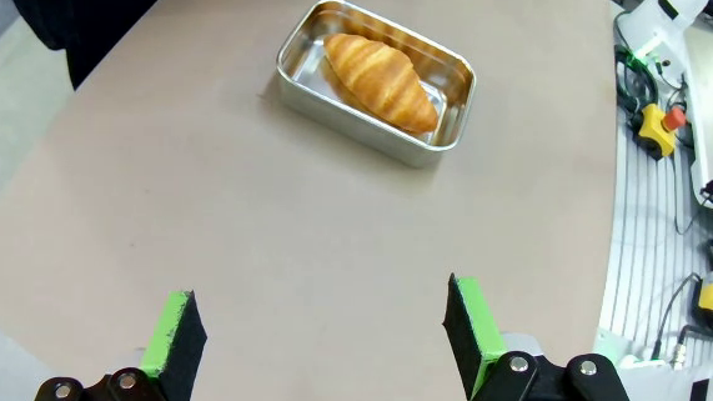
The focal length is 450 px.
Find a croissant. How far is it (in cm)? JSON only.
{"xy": [376, 71], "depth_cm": 43.1}
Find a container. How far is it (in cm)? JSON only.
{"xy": [453, 84], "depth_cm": 47.2}
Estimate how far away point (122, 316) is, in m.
0.332
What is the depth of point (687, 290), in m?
0.603
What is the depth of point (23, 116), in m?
1.233
